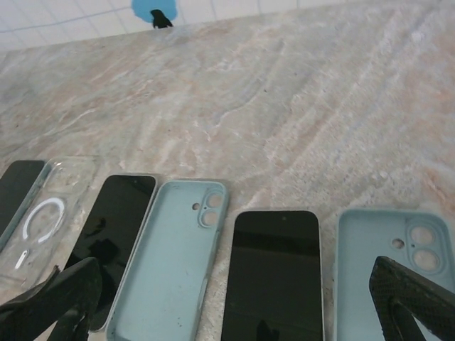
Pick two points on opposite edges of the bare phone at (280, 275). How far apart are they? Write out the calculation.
Physical size ≈ 6.9 cm
Endpoints: (228, 275), (320, 275)
Size in the image = 320 - 228 = 92 px
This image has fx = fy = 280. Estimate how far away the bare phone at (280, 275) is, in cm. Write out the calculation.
Depth = focal length * physical size / size in the image = 280 * 6.9 / 92 = 21.0 cm
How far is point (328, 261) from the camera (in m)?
0.21
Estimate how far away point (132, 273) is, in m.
0.24
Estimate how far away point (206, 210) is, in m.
0.26
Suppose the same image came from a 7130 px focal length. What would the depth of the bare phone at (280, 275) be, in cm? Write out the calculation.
Depth = focal length * physical size / size in the image = 7130 * 6.9 / 92 = 534.8 cm
